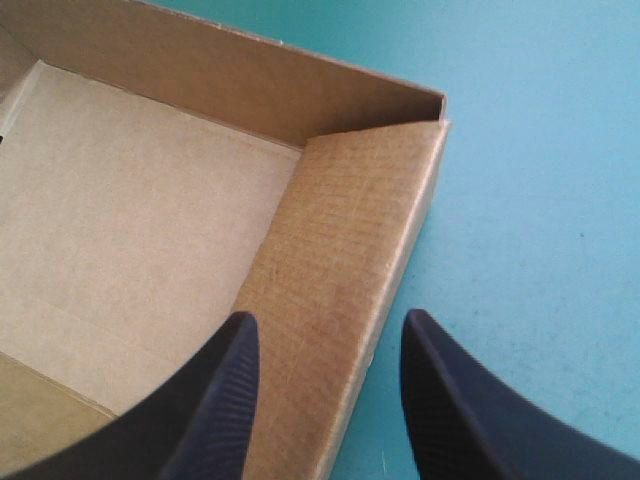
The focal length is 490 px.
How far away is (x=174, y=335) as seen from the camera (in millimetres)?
285

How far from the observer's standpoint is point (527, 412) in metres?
0.08

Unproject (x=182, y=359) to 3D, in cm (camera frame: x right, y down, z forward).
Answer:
(-7.7, 8.1, 28.1)

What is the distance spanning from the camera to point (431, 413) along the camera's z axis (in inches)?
3.65

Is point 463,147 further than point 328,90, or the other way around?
point 463,147

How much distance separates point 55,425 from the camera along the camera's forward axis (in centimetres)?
24.3

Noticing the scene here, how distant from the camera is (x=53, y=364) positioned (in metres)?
0.29

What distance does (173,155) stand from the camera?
31.5 centimetres

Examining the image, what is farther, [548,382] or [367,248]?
[548,382]

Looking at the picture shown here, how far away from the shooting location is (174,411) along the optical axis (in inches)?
3.02

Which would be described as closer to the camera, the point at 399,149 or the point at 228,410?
the point at 228,410

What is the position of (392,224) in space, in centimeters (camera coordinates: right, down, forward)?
(2.8, 0.3, 18.6)

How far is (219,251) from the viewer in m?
0.29

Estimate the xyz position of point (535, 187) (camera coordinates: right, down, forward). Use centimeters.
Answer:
(12.2, -1.6, 27.9)

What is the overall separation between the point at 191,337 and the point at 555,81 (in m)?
0.26

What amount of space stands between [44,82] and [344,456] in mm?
307

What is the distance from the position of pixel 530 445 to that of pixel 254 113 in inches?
9.39

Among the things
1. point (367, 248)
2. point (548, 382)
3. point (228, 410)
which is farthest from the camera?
point (548, 382)

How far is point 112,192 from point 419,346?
0.27 meters

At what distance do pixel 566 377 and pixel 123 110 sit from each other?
0.31 meters

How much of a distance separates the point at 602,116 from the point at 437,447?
25.9 centimetres

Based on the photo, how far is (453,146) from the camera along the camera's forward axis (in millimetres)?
291

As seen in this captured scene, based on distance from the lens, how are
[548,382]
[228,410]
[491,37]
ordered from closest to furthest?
1. [228,410]
2. [548,382]
3. [491,37]
